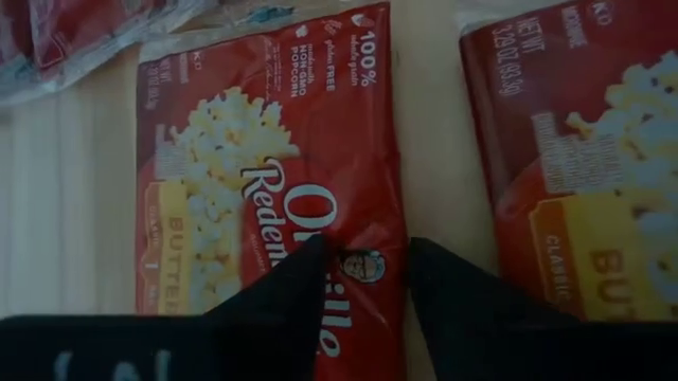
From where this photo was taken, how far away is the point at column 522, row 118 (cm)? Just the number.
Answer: 8.8
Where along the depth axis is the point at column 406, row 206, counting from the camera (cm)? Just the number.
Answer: 10.6
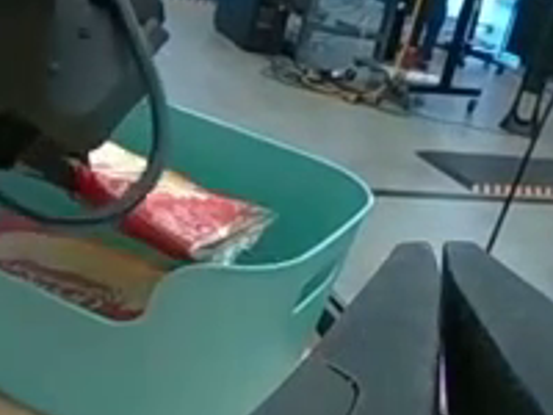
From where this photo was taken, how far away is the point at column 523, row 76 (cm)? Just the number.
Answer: 477.8
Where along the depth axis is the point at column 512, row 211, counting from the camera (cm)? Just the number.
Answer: 352.8
